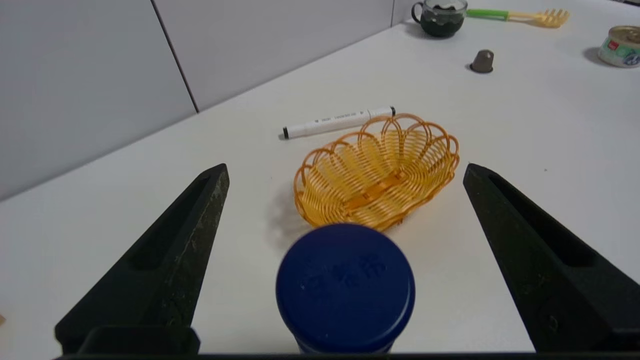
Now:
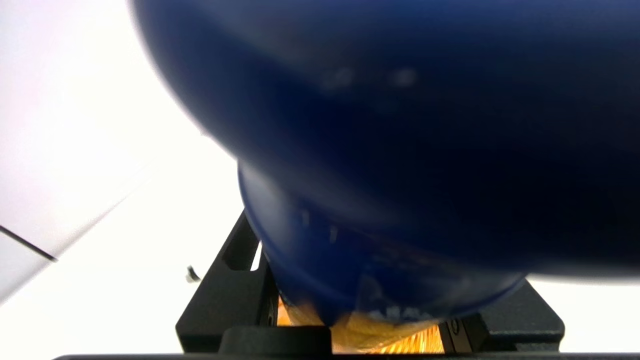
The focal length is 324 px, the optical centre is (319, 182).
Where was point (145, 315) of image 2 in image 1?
[250, 148]
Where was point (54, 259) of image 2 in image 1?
[201, 111]
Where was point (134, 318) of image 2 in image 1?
[243, 148]
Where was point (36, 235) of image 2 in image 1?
[196, 89]
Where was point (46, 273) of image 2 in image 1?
[193, 116]
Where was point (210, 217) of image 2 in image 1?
[301, 108]
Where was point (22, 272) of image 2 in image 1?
[181, 110]
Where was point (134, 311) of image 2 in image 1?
[243, 145]
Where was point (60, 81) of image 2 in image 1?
out of view
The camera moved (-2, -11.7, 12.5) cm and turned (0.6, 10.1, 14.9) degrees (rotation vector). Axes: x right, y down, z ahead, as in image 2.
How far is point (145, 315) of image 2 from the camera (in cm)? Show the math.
Same point in image 1: (250, 148)
Lens distortion: small
Corrected for the turn = (250, 148) rotated by (-0.6, -10.1, -14.9) degrees = (181, 177)
Parallax in y = 177 - 315 = -138 px
Pixels from centre = 177 - 182 = -5 px
Depth = (focal length * move down - pixels from centre * move ahead) / parallax = (324 * (-11.7) - (-5) * 12.5) / (-138) = (-3790.8 - (-62.5)) / (-138) = -3728.3 / (-138) = 27.0 cm
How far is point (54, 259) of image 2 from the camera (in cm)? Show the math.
Same point in image 1: (201, 111)
Lens distortion: small
Corrected for the turn = (201, 111) rotated by (-0.6, -10.1, -14.9) degrees = (116, 152)
Parallax in y = 152 - 259 = -107 px
Pixels from centre = 152 - 182 = -30 px
Depth = (focal length * move down - pixels from centre * move ahead) / parallax = (324 * (-11.7) - (-30) * 12.5) / (-107) = (-3790.8 - (-375)) / (-107) = -3415.8 / (-107) = 31.9 cm
